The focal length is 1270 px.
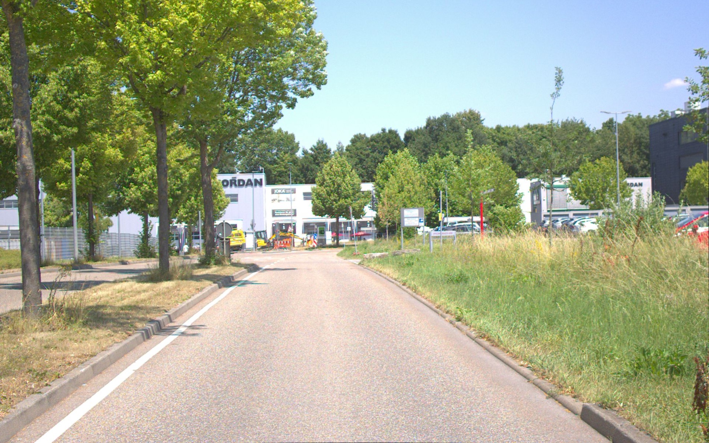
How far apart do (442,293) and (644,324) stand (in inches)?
407

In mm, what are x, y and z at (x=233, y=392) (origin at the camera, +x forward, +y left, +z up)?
(10903, 1020, -1507)

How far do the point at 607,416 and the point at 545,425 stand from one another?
20.3 inches

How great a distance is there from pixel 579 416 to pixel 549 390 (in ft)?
4.61

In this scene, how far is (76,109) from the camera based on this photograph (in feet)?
140

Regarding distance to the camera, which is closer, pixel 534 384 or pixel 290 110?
pixel 534 384

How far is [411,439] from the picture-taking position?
27.9ft

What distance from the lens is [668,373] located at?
386 inches

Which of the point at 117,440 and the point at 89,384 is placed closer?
the point at 117,440

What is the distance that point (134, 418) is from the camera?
9522 mm

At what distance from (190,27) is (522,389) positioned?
15.7m

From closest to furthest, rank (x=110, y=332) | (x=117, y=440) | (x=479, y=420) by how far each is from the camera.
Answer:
(x=117, y=440) → (x=479, y=420) → (x=110, y=332)

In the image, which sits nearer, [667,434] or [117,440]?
[667,434]

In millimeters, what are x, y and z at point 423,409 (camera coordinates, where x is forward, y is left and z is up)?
(9781, -550, -1481)

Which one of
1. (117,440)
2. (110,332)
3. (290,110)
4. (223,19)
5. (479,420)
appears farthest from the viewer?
(290,110)

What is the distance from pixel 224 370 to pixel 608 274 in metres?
7.81

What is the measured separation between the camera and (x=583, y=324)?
13.3 meters

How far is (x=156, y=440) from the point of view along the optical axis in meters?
8.71

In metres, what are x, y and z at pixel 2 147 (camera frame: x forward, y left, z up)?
(41.76, 11.53, 2.26)

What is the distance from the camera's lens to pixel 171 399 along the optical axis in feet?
34.6

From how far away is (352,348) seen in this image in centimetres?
1447

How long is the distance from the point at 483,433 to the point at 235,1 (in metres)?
18.0

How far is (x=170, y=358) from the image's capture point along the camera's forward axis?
44.8ft
